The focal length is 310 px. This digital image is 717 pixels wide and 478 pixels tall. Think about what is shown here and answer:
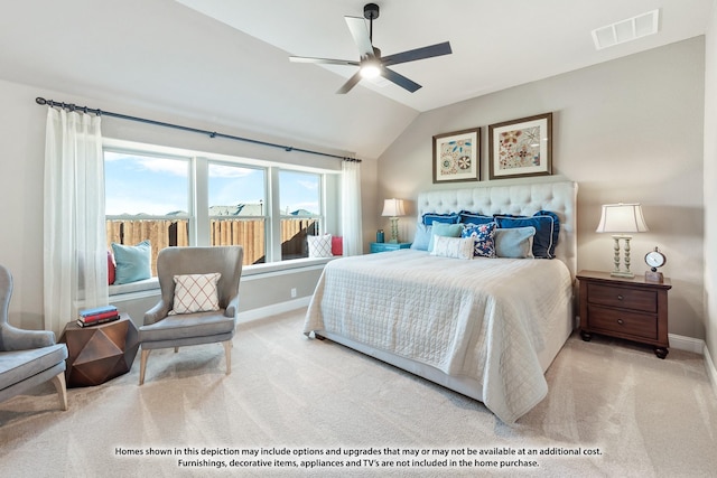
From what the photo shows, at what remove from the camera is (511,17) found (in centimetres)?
247

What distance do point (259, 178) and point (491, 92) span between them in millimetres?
3288

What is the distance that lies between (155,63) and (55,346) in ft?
7.55

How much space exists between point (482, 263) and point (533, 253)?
810 millimetres

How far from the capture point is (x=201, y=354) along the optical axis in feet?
9.15

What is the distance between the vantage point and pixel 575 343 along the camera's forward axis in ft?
9.82

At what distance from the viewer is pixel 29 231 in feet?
8.02

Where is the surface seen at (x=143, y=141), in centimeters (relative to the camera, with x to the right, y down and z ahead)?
(-207, -94, 296)

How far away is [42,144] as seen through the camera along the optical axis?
2.48 metres

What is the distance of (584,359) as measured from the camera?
263 cm

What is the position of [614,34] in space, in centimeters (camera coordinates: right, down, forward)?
(225, -180, 271)

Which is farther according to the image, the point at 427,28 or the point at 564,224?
the point at 564,224

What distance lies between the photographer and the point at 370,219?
17.4 feet

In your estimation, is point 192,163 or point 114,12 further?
point 192,163

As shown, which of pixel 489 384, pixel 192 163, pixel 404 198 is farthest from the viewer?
pixel 404 198

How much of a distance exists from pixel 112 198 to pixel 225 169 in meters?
1.24

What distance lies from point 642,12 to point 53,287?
204 inches

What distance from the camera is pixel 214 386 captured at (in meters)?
2.25

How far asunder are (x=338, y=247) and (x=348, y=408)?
3.10 meters

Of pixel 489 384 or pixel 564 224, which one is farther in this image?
pixel 564 224

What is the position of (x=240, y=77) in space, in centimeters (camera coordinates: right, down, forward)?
(-118, -161, 306)

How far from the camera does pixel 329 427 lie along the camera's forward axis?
182 centimetres

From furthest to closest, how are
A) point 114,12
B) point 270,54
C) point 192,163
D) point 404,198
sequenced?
point 404,198
point 192,163
point 270,54
point 114,12
